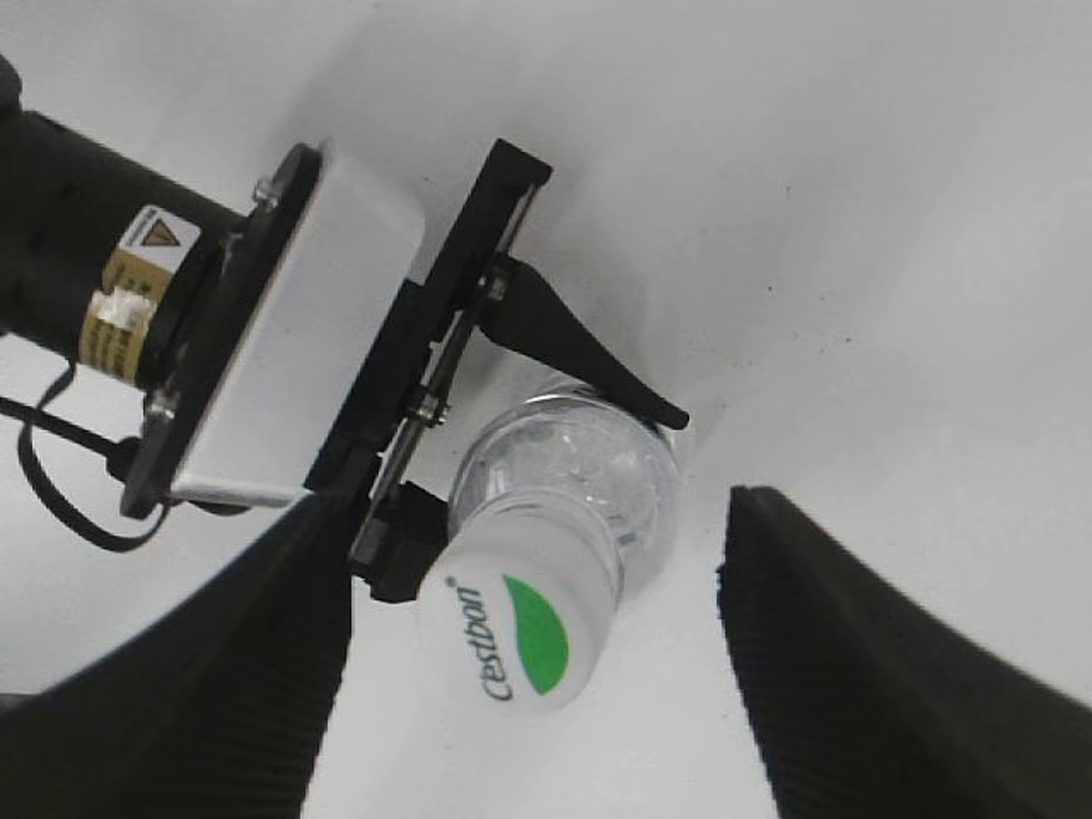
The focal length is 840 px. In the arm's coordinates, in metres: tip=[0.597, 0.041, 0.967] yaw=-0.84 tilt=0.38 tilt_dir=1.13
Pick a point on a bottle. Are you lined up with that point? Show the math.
Bottle: at (580, 470)
Where the gripper would land: (562, 510)
Gap right in the picture ≈ -0.001 m
Gap up in the picture ≈ -0.001 m
Picture right, in the arm's axes = (cos(yaw), sin(yaw)) = (cos(-0.84), sin(-0.84)) = (0.667, -0.745)
Picture up, in the arm's axes = (-sin(yaw), cos(yaw)) = (0.745, 0.667)
Move = gap right × picture right + gap up × picture up = -0.001 × (0.667, -0.745) + (-0.001) × (0.745, 0.667) = (-0.001, 0.000) m
Goal = tip + move = (0.597, 0.041) + (-0.001, 0.000) = (0.596, 0.041) m
Distance to move = √((-0.001)² + 0.000²) = 0.001 m
Lined up (within 0.02 m)? 0.001 < 0.02, so yes
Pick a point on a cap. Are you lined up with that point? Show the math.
Cap: at (516, 637)
Where the gripper would land: (562, 510)
Gap right in the picture ≈ -0.006 m
Gap up in the picture ≈ -0.017 m
Picture right, in the arm's axes = (cos(yaw), sin(yaw)) = (cos(-0.84), sin(-0.84)) = (0.667, -0.745)
Picture up, in the arm's axes = (-sin(yaw), cos(yaw)) = (0.745, 0.667)
Move = gap right × picture right + gap up × picture up = -0.006 × (0.667, -0.745) + (-0.017) × (0.745, 0.667) = (-0.017, -0.007) m
Goal = tip + move = (0.597, 0.041) + (-0.017, -0.007) = (0.580, 0.034) m
Distance to move = √((-0.017)² + (-0.007)²) = 0.018 m
Lined up (within 0.02 m)? 0.018 < 0.02, so yes
